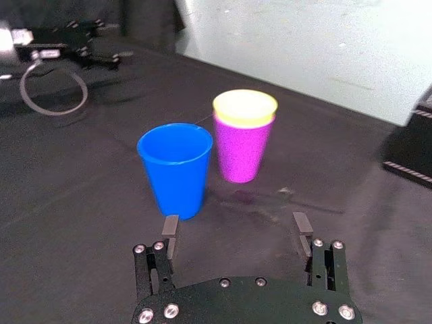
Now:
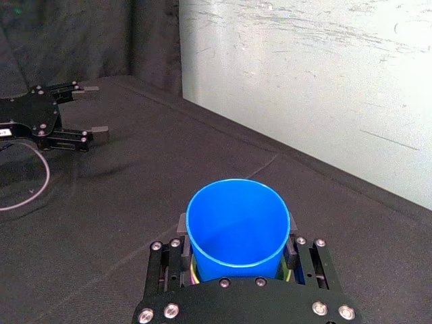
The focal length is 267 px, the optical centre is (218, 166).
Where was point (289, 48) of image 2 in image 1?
[268, 8]
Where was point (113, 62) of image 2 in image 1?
[108, 23]
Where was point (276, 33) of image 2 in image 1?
out of view
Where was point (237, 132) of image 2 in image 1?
[227, 74]
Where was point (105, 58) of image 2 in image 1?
[101, 19]
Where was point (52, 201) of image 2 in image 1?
[89, 116]
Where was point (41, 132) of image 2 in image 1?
[83, 53]
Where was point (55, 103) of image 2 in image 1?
[88, 33]
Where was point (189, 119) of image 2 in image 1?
[185, 66]
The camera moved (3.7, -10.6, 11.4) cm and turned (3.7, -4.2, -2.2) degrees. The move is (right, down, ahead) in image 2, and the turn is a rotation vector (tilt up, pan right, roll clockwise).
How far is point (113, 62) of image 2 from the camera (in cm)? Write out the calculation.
In image 1: (108, 23)
Lens distortion: small
Without the rotation = (108, 23) rotated by (-3.7, 4.2, 2.2) degrees = (138, 44)
Disparity in x = 138 - 113 = 25 px
Pixels from centre = 138 - 218 = -80 px
Depth = (focal length * move right - pixels from centre * move ahead) / disparity = (267 * 3.7 - (-80) * 11.4) / 25 = (987.9 - (-912)) / 25 = 1899.9 / 25 = 76.0 cm
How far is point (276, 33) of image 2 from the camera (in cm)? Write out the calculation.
In image 1: out of view, so can't triangulate
Estimated depth ≈ 68.9 cm
